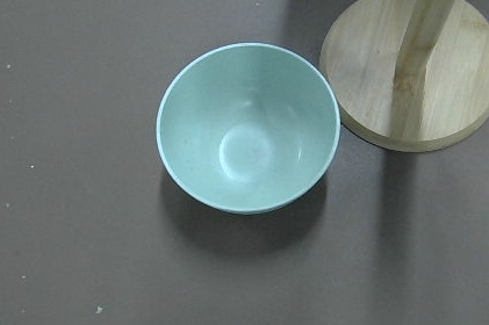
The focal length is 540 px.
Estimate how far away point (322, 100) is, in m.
0.395
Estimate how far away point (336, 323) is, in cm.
40.3
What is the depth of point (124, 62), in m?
0.472
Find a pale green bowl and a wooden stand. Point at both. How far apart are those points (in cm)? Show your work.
Pale green bowl: at (246, 124), depth ~ 43.6 cm
Wooden stand: at (412, 60), depth ~ 41.7 cm
Gap across the image ~ 13.7 cm
Depth gap = 43.6 - 41.7 = 1.9 cm
Distance = sqrt(gap across the image**2 + depth gap**2) = sqrt(13.7**2 + 1.9**2) = 13.8 cm
